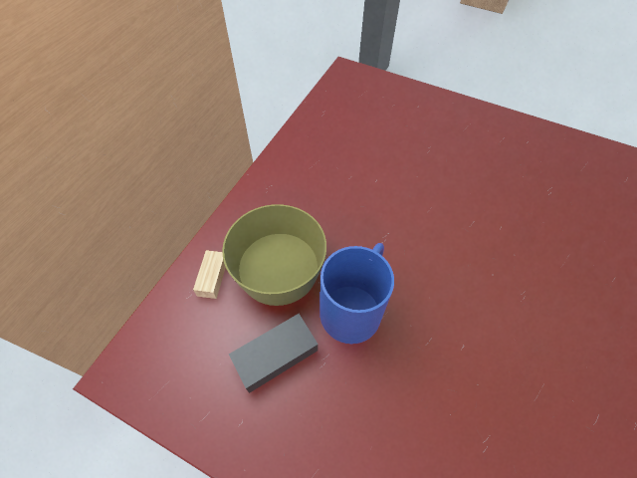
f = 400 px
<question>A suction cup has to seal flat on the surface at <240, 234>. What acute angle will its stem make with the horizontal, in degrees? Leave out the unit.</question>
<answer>10</answer>
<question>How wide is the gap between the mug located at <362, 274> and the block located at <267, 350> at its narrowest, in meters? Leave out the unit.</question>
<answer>0.02</answer>
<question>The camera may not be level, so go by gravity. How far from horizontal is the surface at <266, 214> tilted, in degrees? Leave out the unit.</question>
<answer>81</answer>
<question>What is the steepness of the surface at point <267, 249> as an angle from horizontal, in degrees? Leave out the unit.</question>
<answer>0</answer>
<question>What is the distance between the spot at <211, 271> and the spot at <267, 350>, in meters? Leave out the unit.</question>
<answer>0.14</answer>
